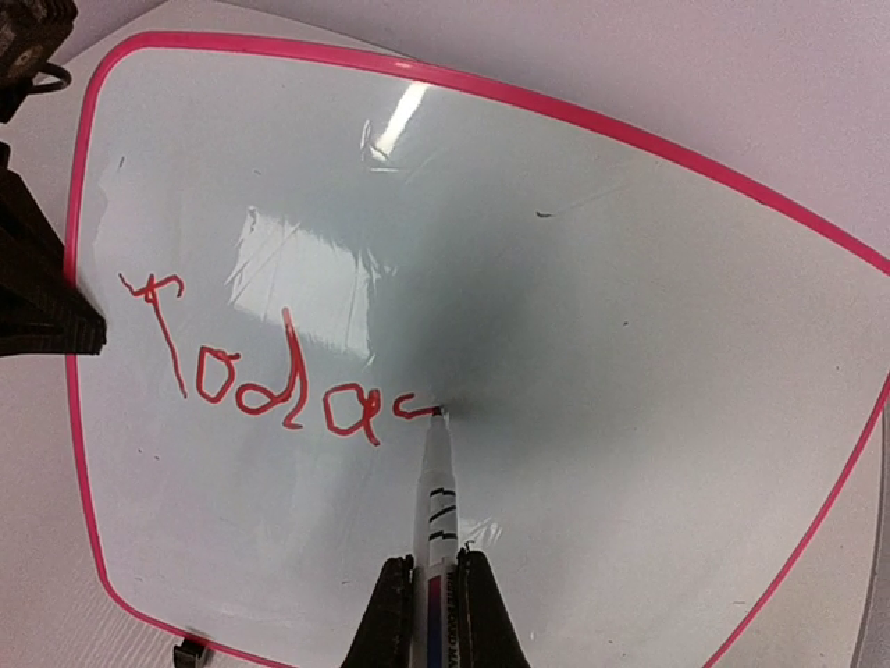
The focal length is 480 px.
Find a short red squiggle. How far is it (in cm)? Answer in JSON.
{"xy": [369, 402], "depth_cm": 16.6}
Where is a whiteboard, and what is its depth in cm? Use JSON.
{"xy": [328, 242], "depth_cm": 15.2}
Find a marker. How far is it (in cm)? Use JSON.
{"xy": [434, 647], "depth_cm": 6.6}
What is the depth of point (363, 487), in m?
0.175
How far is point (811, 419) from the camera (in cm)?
16.4
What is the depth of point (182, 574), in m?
0.193
